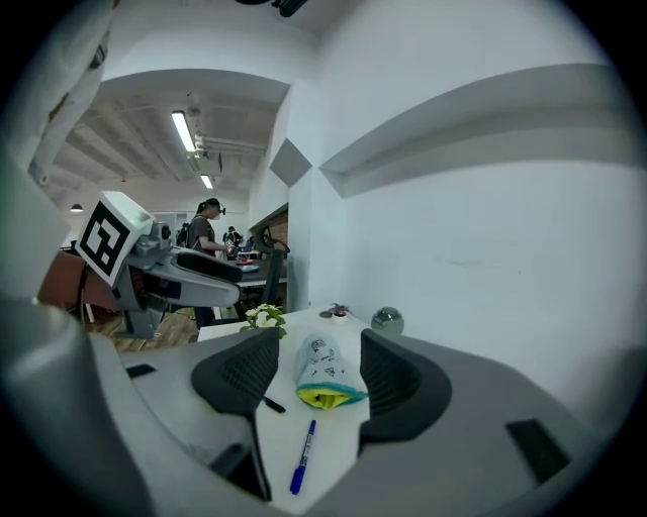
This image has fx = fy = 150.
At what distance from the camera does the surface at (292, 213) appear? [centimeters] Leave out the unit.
99.6
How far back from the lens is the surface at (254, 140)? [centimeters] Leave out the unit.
227.9
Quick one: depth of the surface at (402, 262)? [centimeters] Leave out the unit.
53.0
